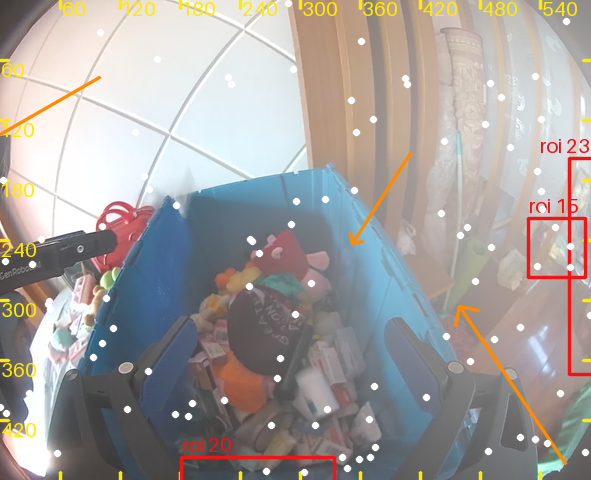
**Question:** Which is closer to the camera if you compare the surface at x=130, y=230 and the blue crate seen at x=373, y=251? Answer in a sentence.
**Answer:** The blue crate seen at x=373, y=251 is closer to the camera.

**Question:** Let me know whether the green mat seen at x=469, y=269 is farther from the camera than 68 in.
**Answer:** no

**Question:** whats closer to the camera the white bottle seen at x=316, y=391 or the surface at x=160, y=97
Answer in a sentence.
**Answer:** The white bottle seen at x=316, y=391 is the nearer one.

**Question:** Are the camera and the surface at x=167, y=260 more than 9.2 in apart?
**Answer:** yes

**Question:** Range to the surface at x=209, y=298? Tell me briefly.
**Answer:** Close to 18.7 in.

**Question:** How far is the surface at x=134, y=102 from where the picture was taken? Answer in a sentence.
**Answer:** That's 19.5 in.

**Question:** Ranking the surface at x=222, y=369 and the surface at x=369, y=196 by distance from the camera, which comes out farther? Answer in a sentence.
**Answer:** The surface at x=369, y=196 is more distant.

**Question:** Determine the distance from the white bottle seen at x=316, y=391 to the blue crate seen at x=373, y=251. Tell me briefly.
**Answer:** Around 8.7 in.

